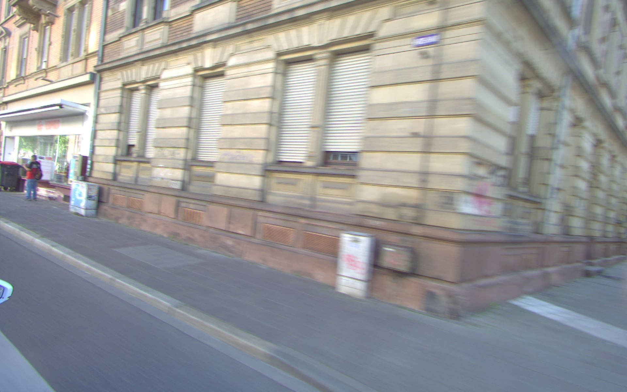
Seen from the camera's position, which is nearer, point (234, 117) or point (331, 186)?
point (331, 186)

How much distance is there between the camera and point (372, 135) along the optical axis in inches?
208

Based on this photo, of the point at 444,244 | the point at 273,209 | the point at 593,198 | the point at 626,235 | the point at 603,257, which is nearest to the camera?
the point at 444,244

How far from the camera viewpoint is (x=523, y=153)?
6171mm

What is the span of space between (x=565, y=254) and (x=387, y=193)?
650 cm

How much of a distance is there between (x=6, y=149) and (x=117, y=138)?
12206 millimetres

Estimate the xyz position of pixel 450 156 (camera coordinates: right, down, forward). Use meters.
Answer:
(1.94, -0.67, 4.61)

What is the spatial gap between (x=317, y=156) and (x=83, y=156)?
9.92 meters

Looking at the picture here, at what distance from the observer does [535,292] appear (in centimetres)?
632

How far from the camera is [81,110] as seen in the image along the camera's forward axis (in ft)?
36.4

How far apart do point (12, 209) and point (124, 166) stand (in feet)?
12.5

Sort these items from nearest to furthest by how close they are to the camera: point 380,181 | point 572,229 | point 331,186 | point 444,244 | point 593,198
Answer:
point 444,244
point 380,181
point 331,186
point 572,229
point 593,198

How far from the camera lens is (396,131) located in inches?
200

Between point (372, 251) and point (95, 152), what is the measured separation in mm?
10584

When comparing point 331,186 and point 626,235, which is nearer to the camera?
point 331,186

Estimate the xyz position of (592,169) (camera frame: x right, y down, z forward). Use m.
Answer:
(8.28, -1.03, 9.59)

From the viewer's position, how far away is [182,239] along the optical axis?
304 inches

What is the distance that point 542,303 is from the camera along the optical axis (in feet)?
18.4

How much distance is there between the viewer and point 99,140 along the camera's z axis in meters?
10.8

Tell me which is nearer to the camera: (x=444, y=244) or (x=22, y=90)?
(x=444, y=244)

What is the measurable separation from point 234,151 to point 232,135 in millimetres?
381

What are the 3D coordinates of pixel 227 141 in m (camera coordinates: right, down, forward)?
(-1.96, -1.35, 7.22)

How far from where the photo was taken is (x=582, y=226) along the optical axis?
9.49 m
